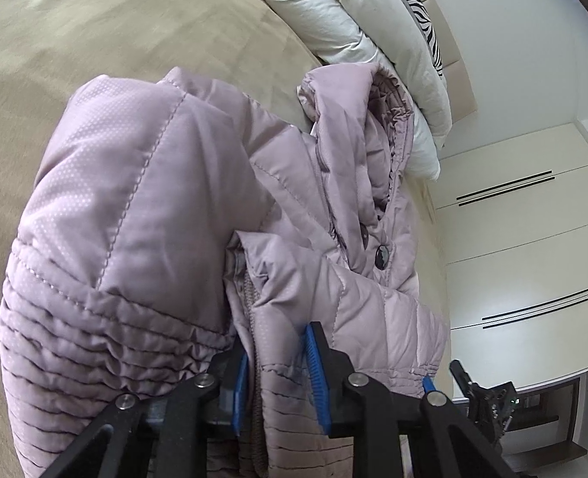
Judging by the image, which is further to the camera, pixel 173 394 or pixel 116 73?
pixel 116 73

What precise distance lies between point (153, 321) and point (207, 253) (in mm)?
31

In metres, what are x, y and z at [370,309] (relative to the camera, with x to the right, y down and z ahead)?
(0.051, 0.046, 0.166)

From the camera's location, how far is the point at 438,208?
2048 mm

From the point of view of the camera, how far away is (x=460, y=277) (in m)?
1.691

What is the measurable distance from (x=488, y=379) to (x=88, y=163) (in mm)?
2032

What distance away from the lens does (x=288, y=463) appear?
0.254 feet

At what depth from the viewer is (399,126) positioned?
36.4cm

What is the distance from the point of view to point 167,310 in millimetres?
72

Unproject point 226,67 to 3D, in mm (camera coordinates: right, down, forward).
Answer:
(-59, -161, 204)

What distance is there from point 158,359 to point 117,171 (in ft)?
0.194

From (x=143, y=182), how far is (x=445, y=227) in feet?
7.480

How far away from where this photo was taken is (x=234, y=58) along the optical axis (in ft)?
0.721

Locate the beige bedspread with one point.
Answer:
[59,39]

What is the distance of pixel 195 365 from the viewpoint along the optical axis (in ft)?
0.272

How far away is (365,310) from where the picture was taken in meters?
0.162

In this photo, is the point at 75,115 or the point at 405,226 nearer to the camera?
the point at 75,115
